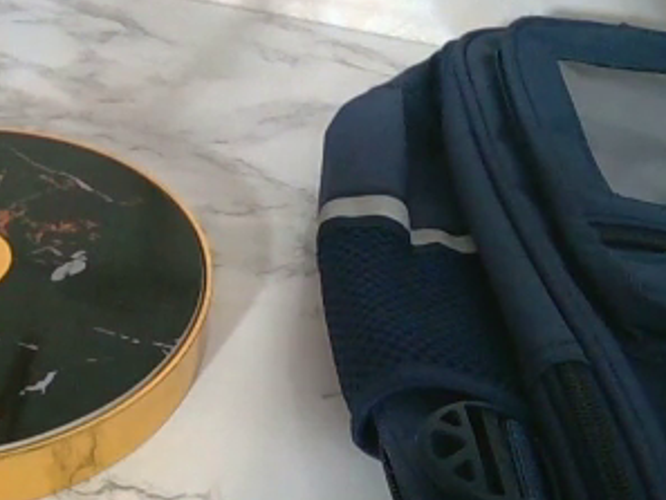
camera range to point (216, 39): 45.1 centimetres
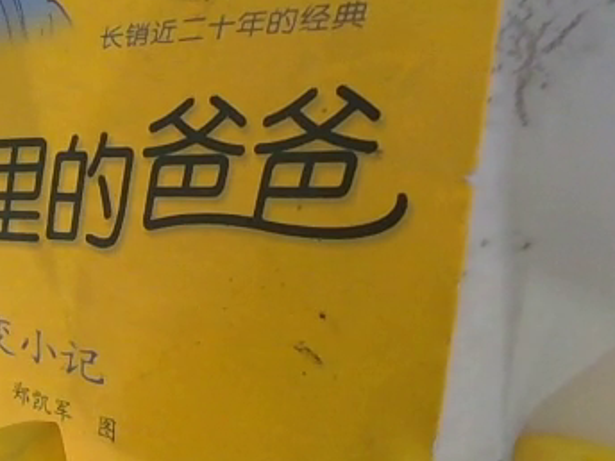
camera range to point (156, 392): 10.1 centimetres
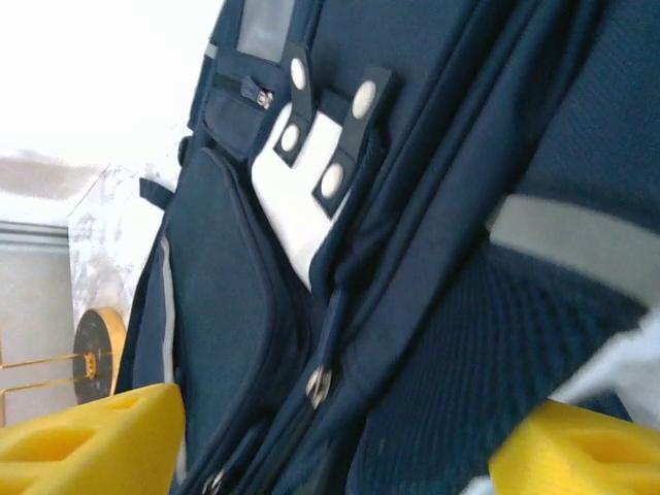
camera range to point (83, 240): 65.4 centimetres
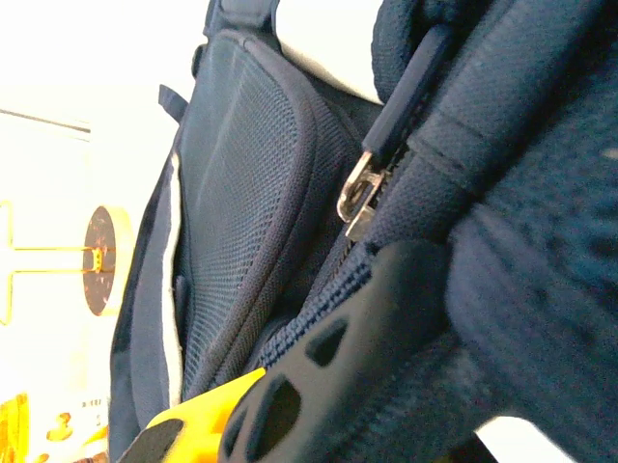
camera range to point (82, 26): 46.7 centimetres
